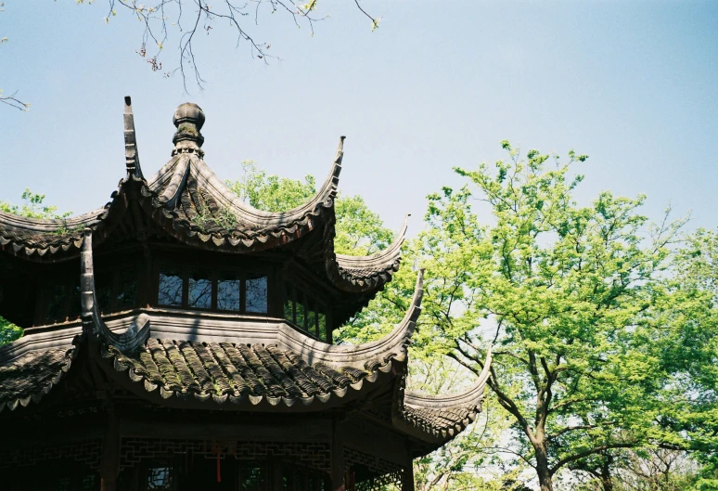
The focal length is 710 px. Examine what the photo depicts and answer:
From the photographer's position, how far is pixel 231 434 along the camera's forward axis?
8195 millimetres

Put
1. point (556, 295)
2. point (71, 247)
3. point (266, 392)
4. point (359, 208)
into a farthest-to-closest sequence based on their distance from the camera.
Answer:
point (359, 208) → point (556, 295) → point (71, 247) → point (266, 392)

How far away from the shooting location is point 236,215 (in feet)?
34.0

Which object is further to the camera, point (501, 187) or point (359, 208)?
point (359, 208)

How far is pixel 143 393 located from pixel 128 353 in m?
1.02

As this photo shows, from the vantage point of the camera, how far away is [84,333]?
6656 mm

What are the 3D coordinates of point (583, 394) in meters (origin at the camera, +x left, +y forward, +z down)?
(-7.01, 22.22, 4.66)

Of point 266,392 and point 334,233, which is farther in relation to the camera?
point 334,233

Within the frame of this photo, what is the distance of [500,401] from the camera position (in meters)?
22.8

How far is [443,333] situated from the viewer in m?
21.8

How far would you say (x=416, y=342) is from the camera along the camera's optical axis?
21719 mm

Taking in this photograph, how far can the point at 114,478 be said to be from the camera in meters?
7.69

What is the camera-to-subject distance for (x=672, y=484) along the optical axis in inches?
1116

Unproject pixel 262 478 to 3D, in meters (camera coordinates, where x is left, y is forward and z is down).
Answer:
(1.20, 8.79, 2.87)

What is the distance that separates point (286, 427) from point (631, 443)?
16.2 meters

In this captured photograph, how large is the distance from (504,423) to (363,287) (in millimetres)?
15671

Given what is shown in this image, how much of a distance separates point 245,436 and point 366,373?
1.70m

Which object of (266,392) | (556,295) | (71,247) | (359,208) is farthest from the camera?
(359,208)

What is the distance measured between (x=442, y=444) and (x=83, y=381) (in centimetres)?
553

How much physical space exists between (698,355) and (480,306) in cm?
801

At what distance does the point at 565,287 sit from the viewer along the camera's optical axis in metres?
21.2

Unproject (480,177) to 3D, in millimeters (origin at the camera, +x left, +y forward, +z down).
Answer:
(-4100, 23953, -2276)
